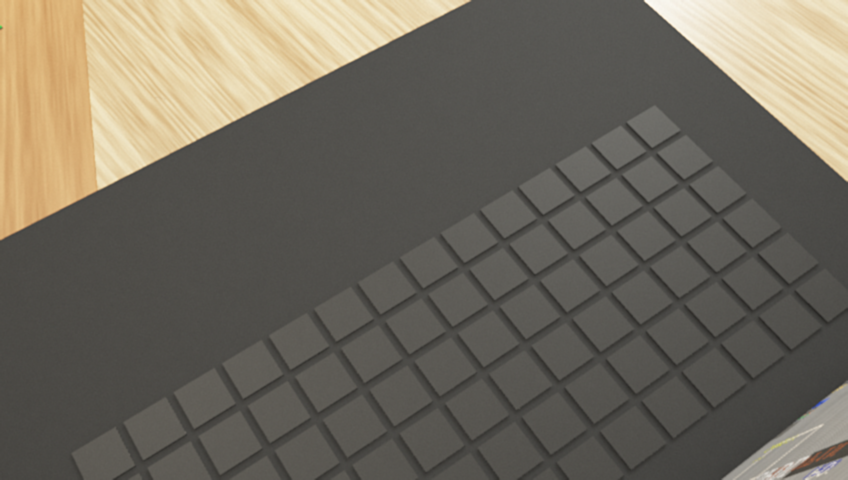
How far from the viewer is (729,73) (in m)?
0.389

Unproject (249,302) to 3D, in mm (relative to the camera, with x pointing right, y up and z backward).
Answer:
(-65, -23, -317)

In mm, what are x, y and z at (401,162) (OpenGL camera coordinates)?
(-9, 32, -348)

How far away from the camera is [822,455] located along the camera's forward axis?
0.629 ft

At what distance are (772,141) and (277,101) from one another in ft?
0.682

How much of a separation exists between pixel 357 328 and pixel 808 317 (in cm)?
16.5

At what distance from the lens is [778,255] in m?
0.325

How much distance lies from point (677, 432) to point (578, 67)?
0.165 metres

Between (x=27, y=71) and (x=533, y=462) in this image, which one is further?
(x=27, y=71)

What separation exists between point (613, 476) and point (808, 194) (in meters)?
0.144

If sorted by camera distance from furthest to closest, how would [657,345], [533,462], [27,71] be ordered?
[27,71]
[657,345]
[533,462]

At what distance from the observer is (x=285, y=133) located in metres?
0.356

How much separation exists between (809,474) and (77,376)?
23.8 centimetres

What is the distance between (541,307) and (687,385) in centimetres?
5.8

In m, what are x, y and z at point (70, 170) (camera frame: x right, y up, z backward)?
(-0.150, 0.029, -0.361)

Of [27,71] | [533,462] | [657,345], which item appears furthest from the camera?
[27,71]

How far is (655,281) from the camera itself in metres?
0.321

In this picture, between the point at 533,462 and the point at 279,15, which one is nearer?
the point at 533,462

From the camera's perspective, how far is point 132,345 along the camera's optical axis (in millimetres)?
308

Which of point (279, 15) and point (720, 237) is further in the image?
point (279, 15)

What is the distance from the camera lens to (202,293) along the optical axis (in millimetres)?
319

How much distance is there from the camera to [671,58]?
1.233 feet

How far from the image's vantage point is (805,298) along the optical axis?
0.316 m
